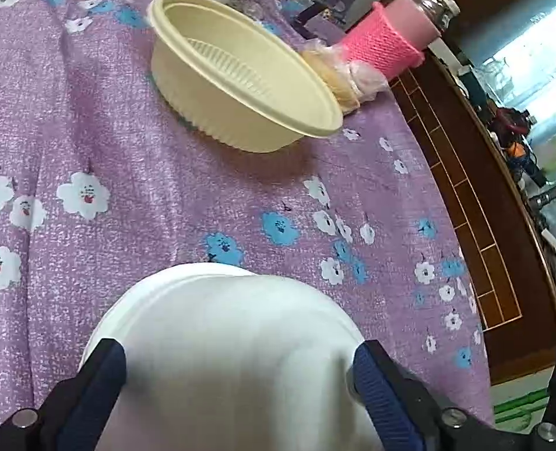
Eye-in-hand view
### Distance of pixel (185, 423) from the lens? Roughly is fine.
About 0.09 m.

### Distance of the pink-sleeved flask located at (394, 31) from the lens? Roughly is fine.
About 0.35 m.

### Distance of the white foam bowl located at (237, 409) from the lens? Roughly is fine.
About 0.10 m.

